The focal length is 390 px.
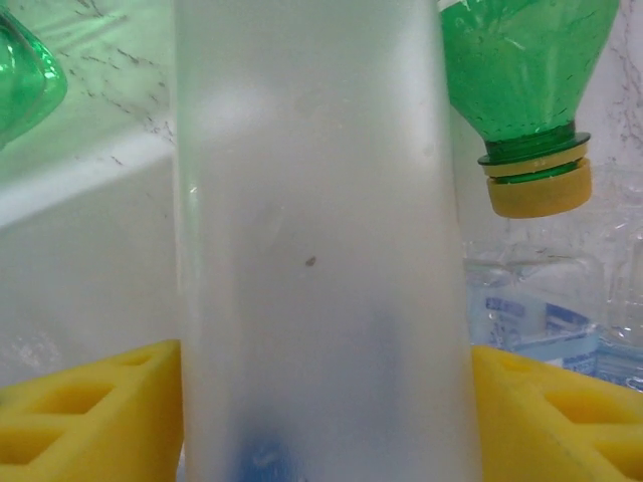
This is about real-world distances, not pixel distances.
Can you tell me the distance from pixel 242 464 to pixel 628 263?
8.08 inches

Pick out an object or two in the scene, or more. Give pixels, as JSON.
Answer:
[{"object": "clear bottle", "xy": [322, 231]}]

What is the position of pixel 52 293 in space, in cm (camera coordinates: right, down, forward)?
(-8.0, 1.6, 11.7)

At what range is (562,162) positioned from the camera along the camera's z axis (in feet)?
0.33

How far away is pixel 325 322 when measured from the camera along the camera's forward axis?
0.233 ft

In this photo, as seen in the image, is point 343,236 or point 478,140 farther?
point 478,140

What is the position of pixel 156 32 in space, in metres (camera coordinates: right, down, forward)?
(-0.049, -0.062, 0.117)

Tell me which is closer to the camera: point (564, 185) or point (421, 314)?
point (421, 314)

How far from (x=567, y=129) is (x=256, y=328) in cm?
9.5

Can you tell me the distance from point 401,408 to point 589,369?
2.98 inches

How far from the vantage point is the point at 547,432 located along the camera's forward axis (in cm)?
5.9

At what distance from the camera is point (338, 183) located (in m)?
0.07

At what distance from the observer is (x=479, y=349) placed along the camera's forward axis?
0.09m

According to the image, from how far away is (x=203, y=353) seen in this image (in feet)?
0.25

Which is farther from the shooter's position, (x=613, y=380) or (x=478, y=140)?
(x=478, y=140)

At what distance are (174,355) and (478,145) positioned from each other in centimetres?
13.5

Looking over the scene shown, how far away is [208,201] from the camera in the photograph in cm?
7.8

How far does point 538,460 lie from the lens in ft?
0.20
